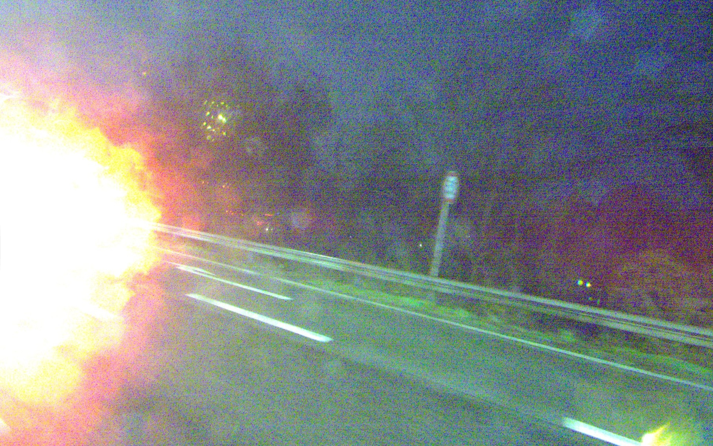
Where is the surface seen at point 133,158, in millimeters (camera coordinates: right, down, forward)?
(-13540, -4347, 22106)

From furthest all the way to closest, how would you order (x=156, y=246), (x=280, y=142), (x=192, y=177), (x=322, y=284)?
1. (x=192, y=177)
2. (x=280, y=142)
3. (x=156, y=246)
4. (x=322, y=284)

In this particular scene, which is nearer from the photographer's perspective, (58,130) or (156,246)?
(156,246)

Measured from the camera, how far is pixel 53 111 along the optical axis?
38.7 metres

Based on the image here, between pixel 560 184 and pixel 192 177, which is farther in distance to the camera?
pixel 192 177

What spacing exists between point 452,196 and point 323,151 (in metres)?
24.0

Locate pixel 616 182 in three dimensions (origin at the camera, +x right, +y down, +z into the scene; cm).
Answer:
(1039, -195, 1475)

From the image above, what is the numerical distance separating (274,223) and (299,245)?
293 inches

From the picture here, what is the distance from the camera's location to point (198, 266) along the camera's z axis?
10.2m

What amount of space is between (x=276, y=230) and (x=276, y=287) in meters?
11.2

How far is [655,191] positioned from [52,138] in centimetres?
5091

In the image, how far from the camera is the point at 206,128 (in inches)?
752

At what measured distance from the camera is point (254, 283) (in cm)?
914

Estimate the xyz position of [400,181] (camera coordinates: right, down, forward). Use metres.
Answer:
(1.91, -2.20, 16.39)

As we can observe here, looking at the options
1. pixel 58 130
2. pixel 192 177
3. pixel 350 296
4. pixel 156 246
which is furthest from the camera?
pixel 58 130

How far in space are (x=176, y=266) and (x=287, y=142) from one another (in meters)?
11.2

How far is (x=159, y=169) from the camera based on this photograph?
2291cm

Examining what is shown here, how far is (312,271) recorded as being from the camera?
1126 cm

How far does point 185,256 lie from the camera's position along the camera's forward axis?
1224 cm

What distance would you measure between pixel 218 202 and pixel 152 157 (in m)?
6.69

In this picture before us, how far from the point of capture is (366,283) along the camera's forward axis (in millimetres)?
10497

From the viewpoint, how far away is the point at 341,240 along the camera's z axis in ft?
60.8

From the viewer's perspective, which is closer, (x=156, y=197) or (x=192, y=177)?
(x=192, y=177)
